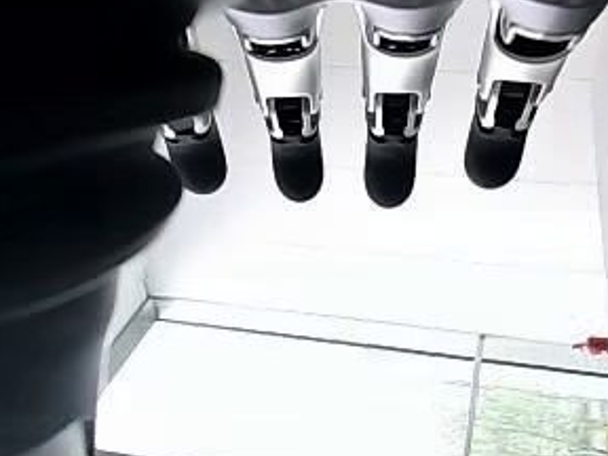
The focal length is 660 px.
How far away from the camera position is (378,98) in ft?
0.69

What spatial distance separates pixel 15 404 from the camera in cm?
8.0

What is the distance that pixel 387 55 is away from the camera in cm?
17.9

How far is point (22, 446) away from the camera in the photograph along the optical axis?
98 mm

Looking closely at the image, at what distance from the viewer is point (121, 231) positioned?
0.246 feet

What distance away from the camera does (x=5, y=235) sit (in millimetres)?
68

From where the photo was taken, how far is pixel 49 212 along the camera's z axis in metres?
0.07

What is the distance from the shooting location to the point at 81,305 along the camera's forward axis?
0.08m

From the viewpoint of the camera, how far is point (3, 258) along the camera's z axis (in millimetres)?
68
